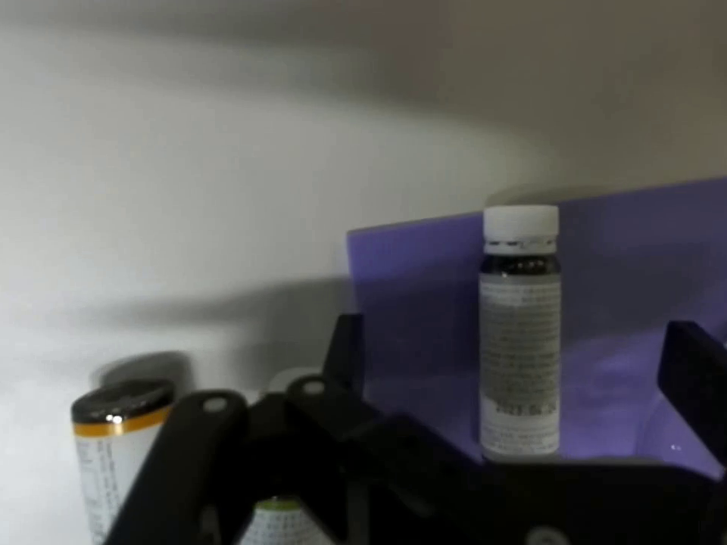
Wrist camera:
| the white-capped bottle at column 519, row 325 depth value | 159 mm |
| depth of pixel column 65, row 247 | 148 mm |
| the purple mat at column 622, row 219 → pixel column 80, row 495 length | 185 mm |
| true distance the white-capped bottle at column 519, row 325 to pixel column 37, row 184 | 132 mm |
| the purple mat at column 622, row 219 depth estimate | 187 mm |
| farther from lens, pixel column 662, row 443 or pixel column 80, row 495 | Pixel column 662, row 443 |
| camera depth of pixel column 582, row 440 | 191 mm |
